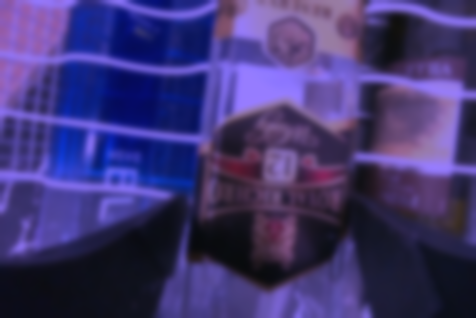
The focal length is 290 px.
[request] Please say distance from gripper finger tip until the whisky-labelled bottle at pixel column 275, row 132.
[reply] 2.0 in
